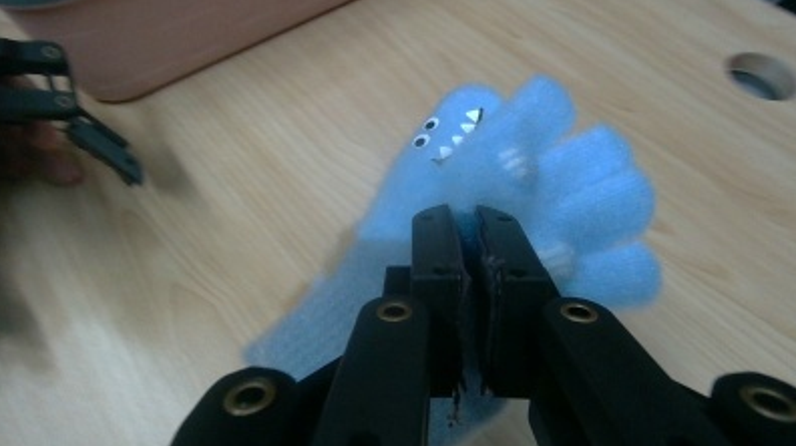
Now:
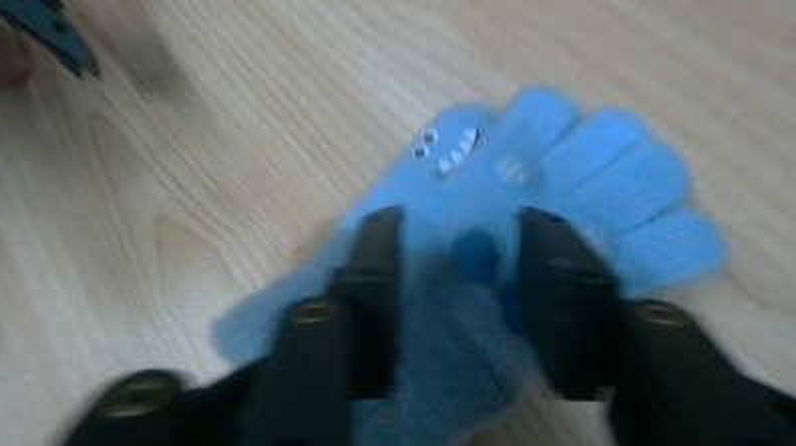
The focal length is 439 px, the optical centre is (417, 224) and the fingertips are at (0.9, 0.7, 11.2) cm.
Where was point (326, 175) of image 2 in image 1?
[291, 257]
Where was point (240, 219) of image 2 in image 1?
[233, 287]
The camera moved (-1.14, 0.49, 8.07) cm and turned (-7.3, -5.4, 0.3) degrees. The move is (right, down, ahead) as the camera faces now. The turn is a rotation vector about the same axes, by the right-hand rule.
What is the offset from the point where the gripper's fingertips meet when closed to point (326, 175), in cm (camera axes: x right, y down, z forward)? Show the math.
In image 1: (291, 257)
Lens distortion: small
With the camera's turn undone = (291, 257) rotated by (7.3, 5.4, -0.3) degrees = (335, 201)
Parallax in y = 201 - 175 = 26 px
Pixels from centre = 201 - 224 = -23 px
Depth = (focal length * move down - pixels from centre * move ahead) / parallax = (439 * 0.49 - (-23) * 8.07) / 26 = (215.11 - (-185.61)) / 26 = 400.72 / 26 = 15.4 cm
Right of the camera = (x - centre x) * depth / focal length = (326 - 417) * 15.4 / 439 = -3.2 cm
Down from the camera = (y - centre y) * depth / focal length = (175 - 224) * 15.4 / 439 = -1.7 cm
From the fingertips = (right, down, depth) - fingertips = (-3.2, -1.7, 15.4) - (0.9, 0.7, 11.2) = (-4.1, -2.4, 4.2) cm
Between the fingers? no
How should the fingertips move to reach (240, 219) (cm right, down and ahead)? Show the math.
In image 1: (233, 287)
Lens distortion: small
With the camera's turn undone = (233, 287) rotated by (7.3, 5.4, -0.3) degrees = (282, 230)
Parallax in x = 282 - 240 = 42 px
Pixels from centre = 282 - 417 = -135 px
Depth = (focal length * move right - pixels from centre * move ahead) / parallax = (439 * (-1.14) - (-135) * 8.07) / 42 = (-500.46 - (-1089.45)) / 42 = 588.99 / 42 = 14.0 cm
Right of the camera = (x - centre x) * depth / focal length = (240 - 417) * 14.0 / 439 = -5.6 cm
Down from the camera = (y - centre y) * depth / focal length = (219 - 224) * 14.0 / 439 = -0.2 cm
From the fingertips = (right, down, depth) - fingertips = (-5.6, -0.2, 14.0) - (0.9, 0.7, 11.2) = (-6.5, -0.9, 2.8) cm
Between the fingers? no
